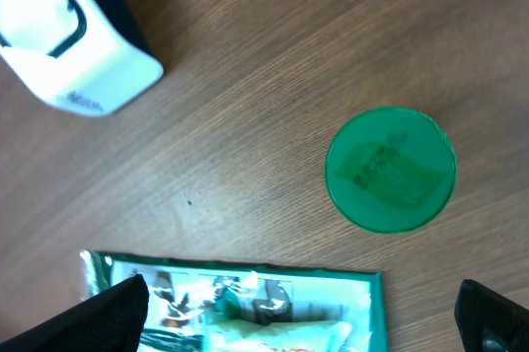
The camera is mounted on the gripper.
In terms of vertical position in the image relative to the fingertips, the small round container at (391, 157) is further up.
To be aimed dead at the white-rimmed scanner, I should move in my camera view up.
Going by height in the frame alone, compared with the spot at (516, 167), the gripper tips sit lower.
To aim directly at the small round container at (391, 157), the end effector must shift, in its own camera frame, up.
